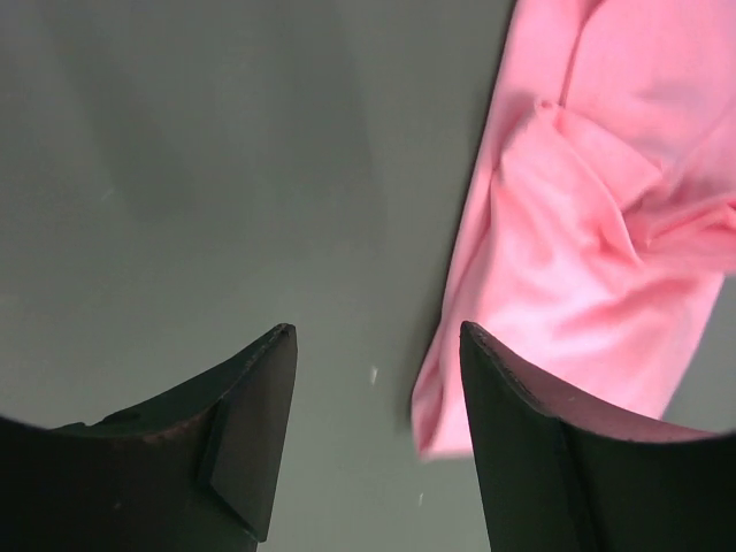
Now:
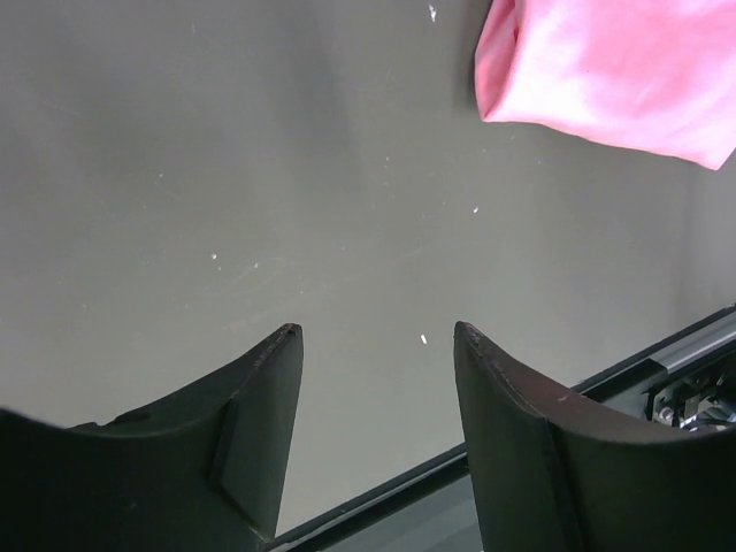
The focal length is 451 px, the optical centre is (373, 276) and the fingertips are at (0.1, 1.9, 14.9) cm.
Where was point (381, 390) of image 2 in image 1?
out of view
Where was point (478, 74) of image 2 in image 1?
[415, 413]
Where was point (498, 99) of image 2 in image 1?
[432, 437]
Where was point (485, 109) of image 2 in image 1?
[420, 442]
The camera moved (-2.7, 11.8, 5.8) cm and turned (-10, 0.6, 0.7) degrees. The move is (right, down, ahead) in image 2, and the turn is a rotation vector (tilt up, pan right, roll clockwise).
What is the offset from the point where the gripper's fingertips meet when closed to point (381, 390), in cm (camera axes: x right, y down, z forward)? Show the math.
Same point in image 1: out of view, so can't triangulate
Estimated depth ≈ 30.2 cm
Right of the camera = (x − centre x) × depth ÷ focal length = (381 − 373) × 30.2 ÷ 451 = 0.5 cm
Down from the camera = (y − centre y) × depth ÷ focal length = (390 − 276) × 30.2 ÷ 451 = 7.6 cm
Offset = (right, down, depth) − fingertips = (0.5, 7.6, 30.2) − (0.1, 1.9, 14.9) = (0.4, 5.7, 15.3) cm
Between the fingers? no
